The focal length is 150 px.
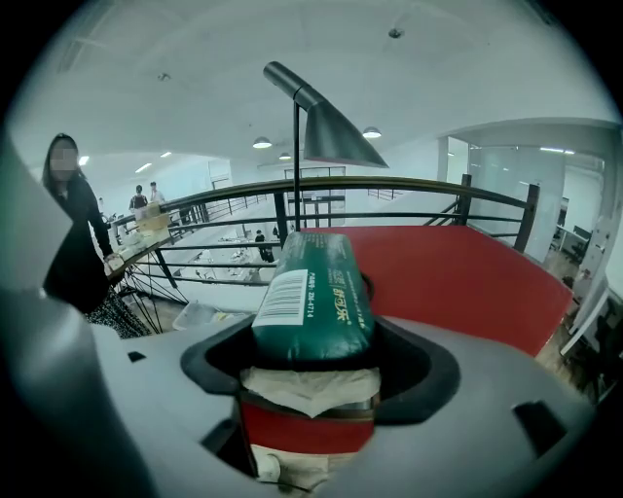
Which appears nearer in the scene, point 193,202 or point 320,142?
point 320,142

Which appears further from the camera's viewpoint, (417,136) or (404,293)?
(417,136)

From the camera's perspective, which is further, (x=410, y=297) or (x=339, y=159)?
(x=410, y=297)

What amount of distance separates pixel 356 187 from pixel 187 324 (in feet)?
5.149

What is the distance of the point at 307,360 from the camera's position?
0.066 m

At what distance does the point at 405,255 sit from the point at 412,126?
14.997 feet

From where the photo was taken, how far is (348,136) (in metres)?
0.198

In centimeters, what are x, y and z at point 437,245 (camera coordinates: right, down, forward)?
(55.6, -0.2, 53.7)

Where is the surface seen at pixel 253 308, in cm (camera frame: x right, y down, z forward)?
(-51.3, 55.0, 117.4)

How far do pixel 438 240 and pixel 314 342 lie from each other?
0.801m

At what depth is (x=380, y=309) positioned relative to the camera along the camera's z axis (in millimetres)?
287

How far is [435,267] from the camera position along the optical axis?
1.305 feet

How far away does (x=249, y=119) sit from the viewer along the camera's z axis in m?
3.322

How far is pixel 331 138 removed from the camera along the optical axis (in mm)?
201

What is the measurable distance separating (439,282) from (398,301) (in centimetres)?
16.4

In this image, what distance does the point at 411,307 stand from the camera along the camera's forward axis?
0.278m

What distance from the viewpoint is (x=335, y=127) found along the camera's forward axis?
0.654ft
